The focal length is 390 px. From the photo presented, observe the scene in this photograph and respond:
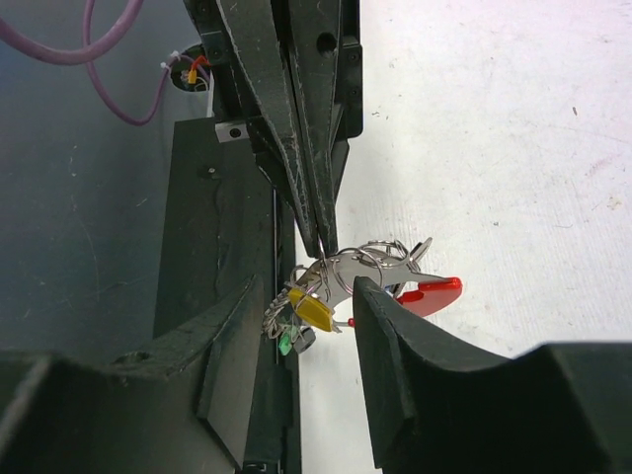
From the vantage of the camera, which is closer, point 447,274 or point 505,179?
point 447,274

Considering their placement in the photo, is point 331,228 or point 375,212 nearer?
point 331,228

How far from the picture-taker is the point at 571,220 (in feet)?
1.358

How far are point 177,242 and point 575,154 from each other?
47.2 cm

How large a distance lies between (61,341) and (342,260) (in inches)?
16.09

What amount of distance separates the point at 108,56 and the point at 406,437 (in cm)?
69.1

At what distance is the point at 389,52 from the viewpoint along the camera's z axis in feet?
1.744

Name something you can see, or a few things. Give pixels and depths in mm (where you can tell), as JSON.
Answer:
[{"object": "yellow key", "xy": [314, 309], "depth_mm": 162}, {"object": "green key", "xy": [285, 344]}, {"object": "red key", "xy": [434, 294]}, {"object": "keyring", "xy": [370, 259]}]

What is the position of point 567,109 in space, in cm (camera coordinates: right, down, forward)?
(30.7, -15.4, 46.6)

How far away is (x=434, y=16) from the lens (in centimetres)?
54.8

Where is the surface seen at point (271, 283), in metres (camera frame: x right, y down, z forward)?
(-0.047, 0.053, 0.425)

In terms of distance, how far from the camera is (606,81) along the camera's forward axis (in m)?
0.474

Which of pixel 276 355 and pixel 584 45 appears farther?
pixel 584 45

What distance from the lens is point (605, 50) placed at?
0.492 m

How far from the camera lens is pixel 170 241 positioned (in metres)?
0.457

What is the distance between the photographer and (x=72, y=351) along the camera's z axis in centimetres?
42.0

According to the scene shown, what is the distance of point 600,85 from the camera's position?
18.65 inches

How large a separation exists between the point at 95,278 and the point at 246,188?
0.674ft
